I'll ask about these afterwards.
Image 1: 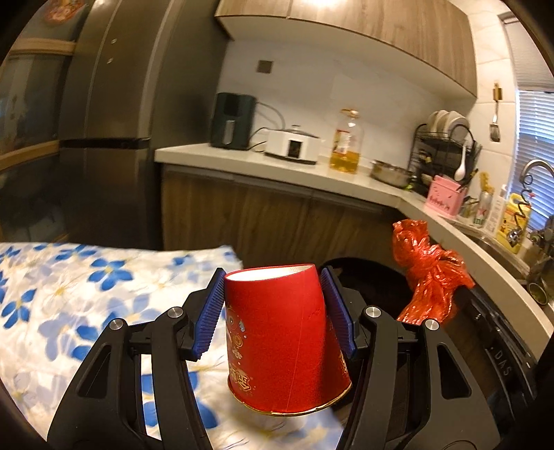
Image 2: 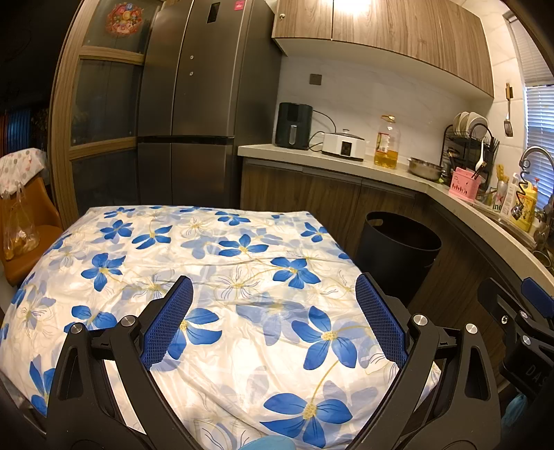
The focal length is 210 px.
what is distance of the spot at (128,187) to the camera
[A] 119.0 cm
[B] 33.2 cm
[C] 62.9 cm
A
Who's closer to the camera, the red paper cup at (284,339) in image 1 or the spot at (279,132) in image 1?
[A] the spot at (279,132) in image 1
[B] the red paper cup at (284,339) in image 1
B
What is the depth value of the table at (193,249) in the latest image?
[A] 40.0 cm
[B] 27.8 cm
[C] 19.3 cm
A
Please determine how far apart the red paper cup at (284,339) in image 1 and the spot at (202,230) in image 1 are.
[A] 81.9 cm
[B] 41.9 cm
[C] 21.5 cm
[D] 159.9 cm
A
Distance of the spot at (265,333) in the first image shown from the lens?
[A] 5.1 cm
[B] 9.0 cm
B
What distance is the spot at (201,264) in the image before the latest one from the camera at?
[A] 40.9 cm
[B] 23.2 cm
A
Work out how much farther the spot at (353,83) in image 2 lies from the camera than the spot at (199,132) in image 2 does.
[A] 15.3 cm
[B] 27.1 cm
B
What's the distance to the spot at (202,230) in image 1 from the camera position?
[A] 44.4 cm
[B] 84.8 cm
B
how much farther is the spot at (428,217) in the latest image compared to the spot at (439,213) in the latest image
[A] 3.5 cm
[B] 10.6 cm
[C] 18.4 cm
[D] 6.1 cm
B
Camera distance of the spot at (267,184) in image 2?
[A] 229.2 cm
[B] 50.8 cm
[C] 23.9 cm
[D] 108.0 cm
D
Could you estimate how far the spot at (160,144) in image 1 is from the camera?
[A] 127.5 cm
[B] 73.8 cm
B
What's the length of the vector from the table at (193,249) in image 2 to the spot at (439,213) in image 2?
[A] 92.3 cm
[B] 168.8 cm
A
